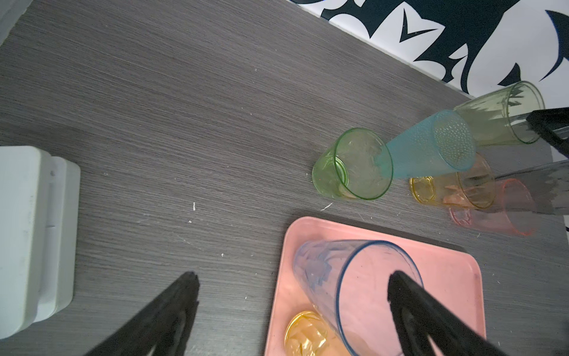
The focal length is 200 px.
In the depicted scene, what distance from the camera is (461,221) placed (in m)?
0.384

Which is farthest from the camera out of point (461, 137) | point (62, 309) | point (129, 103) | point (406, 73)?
point (406, 73)

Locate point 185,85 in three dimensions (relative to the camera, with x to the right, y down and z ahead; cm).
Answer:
(-15.0, -11.1, 28.0)

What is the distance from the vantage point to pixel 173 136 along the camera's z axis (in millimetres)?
262

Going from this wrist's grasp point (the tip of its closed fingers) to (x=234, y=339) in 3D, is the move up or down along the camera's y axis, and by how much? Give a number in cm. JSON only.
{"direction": "down", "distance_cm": 13.9}

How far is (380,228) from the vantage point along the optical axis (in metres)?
0.336

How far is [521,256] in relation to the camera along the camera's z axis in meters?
0.434

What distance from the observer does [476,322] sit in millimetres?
355

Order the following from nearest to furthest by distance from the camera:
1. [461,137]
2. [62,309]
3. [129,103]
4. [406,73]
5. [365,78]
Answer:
[62,309]
[129,103]
[461,137]
[365,78]
[406,73]

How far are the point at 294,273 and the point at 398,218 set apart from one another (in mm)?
211

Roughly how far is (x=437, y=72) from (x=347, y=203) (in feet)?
1.368

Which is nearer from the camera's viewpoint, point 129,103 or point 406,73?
point 129,103

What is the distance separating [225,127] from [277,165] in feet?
0.299

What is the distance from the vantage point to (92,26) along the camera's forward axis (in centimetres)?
25.7

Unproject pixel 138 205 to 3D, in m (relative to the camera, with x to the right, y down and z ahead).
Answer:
(-0.182, 0.039, 0.235)

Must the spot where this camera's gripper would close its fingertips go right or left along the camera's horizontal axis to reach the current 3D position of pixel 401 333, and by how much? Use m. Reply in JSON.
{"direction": "right", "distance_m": 0.045}

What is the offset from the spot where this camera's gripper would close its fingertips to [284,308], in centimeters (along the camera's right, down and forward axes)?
(-0.9, 11.8, 16.5)

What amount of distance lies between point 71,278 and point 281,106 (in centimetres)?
31.0

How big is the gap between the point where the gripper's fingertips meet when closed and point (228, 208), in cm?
19.1

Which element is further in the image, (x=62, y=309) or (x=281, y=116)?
(x=281, y=116)

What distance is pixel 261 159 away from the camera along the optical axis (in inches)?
11.54

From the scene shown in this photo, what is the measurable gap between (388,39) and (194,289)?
0.541 m

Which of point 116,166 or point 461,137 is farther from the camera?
point 461,137

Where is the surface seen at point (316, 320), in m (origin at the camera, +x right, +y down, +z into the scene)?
(0.032, 0.189, 0.267)

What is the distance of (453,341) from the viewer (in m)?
0.054

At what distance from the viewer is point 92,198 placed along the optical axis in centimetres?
22.3

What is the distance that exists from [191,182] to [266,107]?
151mm
